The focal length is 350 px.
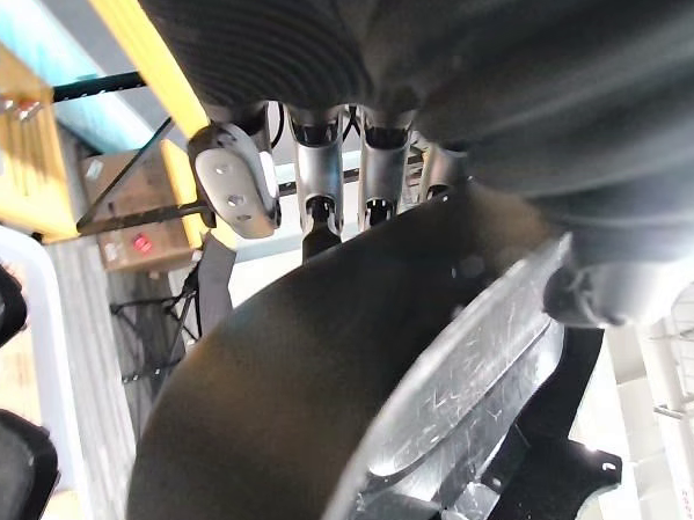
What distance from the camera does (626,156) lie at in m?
0.06

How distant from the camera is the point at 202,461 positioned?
6.0cm

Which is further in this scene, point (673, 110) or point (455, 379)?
point (455, 379)

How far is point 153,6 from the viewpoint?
0.211 feet

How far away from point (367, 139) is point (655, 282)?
8.5 cm

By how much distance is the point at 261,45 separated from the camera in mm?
65

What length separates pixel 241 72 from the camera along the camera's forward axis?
0.07 metres

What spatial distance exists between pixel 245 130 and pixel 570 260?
86 millimetres

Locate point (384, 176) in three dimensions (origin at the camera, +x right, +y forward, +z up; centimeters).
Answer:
(1.3, 12.7, 3.0)

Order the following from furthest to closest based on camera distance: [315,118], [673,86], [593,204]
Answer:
[315,118], [593,204], [673,86]

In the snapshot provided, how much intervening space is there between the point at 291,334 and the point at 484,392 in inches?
3.64

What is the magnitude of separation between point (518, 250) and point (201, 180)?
0.277ft

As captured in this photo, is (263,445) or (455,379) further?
(455,379)

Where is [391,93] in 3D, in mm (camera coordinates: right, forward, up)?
(8, 67, 31)

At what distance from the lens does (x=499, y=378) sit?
0.422 feet

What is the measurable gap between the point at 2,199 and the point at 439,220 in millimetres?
1147

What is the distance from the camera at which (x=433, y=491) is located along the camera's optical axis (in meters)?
0.15

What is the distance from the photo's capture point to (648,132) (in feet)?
0.17

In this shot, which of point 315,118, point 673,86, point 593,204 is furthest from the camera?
point 315,118

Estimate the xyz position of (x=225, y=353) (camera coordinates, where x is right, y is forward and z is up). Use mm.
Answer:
(-26, 73, -20)

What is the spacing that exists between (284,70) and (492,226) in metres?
0.05

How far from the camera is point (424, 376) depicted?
60 millimetres
